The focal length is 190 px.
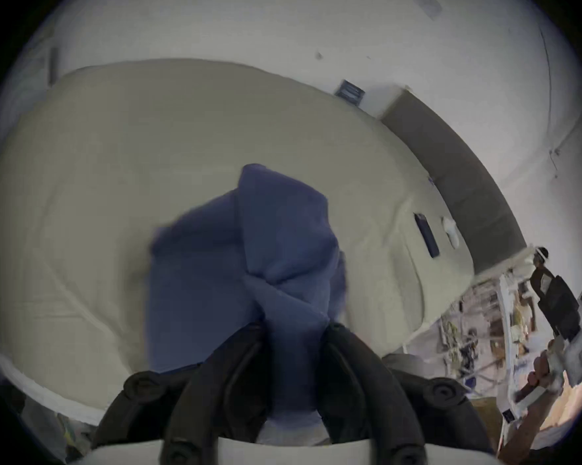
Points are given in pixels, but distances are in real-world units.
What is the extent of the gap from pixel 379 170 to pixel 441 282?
393mm

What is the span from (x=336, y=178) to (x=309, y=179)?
79 millimetres

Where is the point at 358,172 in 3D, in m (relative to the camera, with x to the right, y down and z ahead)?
(0.174, -0.157, 0.453)

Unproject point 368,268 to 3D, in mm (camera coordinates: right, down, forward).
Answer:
(137, 63, 308)

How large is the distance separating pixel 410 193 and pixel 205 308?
0.671 meters

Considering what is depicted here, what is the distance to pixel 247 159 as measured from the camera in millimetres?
303

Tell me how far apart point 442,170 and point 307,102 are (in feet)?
2.324

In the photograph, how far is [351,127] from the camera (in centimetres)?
63.3

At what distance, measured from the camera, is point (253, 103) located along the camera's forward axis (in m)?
0.427

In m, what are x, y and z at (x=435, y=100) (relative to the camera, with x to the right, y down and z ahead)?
(1.132, -1.074, 0.939)

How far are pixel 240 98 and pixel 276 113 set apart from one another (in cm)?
11.0

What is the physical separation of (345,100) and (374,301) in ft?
3.685

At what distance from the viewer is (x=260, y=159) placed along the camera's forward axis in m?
0.316

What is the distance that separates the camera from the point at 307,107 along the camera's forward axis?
565 mm

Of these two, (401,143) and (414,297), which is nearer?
(414,297)

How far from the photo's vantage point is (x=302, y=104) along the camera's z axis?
1.865 ft

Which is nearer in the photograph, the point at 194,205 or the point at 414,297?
the point at 194,205

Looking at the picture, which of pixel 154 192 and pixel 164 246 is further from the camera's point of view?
pixel 154 192

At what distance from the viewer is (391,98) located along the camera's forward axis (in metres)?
0.950

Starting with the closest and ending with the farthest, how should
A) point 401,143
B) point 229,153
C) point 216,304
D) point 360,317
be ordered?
point 216,304, point 360,317, point 229,153, point 401,143

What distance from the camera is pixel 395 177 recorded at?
564mm

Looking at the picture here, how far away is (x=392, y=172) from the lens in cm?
57.4

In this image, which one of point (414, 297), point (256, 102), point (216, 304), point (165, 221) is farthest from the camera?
point (256, 102)
